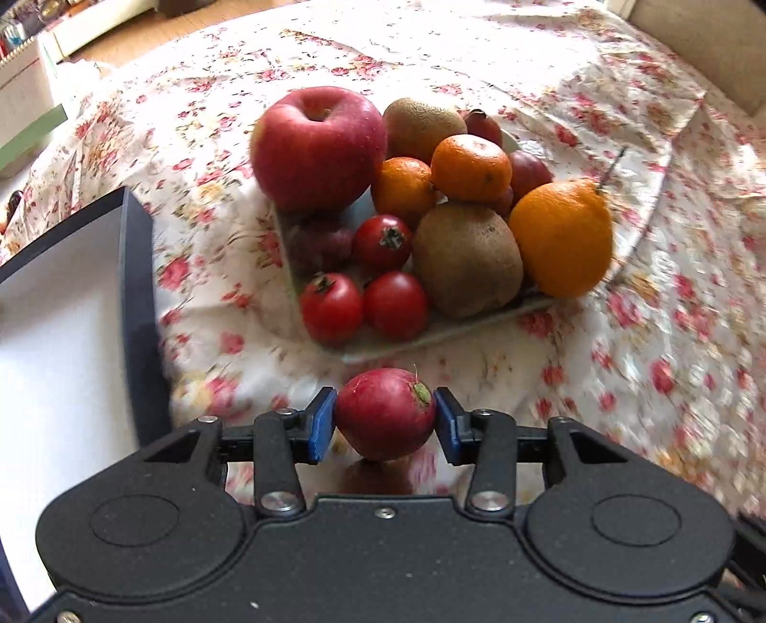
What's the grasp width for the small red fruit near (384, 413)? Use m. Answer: 0.035
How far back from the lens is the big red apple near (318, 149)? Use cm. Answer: 14.9
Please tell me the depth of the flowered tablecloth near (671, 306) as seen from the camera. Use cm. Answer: 20.6
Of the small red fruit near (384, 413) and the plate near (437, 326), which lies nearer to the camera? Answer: small red fruit
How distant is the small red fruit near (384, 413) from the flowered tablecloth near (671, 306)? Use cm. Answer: 23.5
